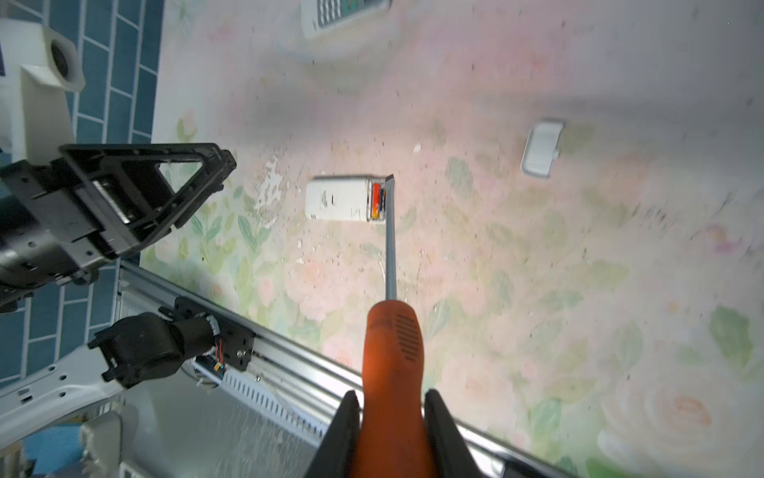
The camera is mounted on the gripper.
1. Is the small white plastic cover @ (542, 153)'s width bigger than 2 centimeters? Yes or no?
yes
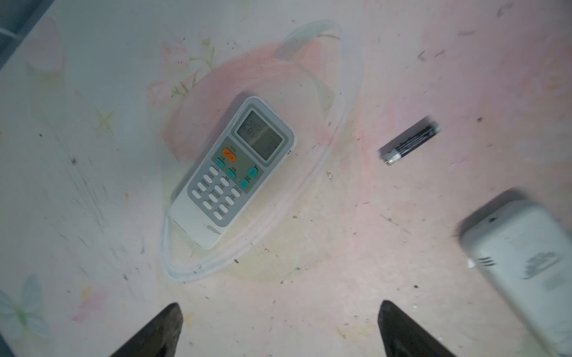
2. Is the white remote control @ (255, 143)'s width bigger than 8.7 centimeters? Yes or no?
no
